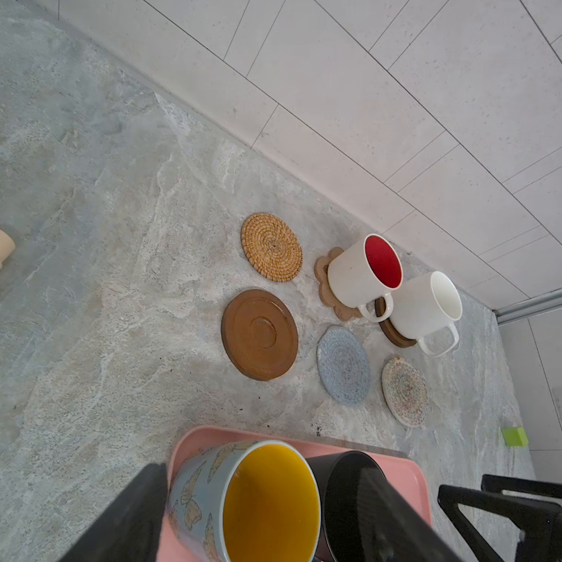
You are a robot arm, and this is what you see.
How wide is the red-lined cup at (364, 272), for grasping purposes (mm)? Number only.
108
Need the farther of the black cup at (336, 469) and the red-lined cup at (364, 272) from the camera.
red-lined cup
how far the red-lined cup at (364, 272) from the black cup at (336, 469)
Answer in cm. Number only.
25.5
